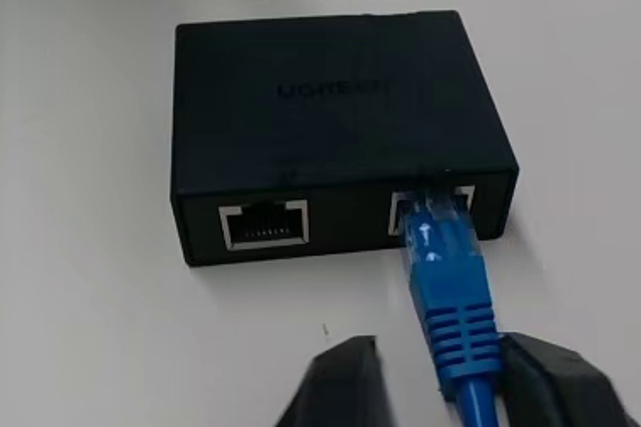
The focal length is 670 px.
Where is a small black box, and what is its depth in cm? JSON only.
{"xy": [314, 119], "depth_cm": 11.2}
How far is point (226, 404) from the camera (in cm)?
10.2
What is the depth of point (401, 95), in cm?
11.7
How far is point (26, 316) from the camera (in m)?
0.108
